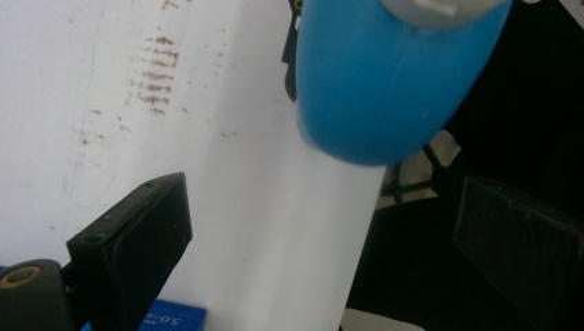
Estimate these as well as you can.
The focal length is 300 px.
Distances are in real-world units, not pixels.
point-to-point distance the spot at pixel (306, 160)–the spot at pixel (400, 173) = 68.9 centimeters
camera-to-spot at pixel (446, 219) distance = 43.4 centimeters
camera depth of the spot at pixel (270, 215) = 31.7 centimeters
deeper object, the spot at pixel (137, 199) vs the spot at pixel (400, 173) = The spot at pixel (400, 173)
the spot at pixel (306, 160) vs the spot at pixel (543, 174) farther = The spot at pixel (543, 174)
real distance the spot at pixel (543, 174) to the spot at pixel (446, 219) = 13.2 centimeters
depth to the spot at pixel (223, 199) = 31.0 centimeters
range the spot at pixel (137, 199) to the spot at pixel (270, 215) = 24.4 centimeters
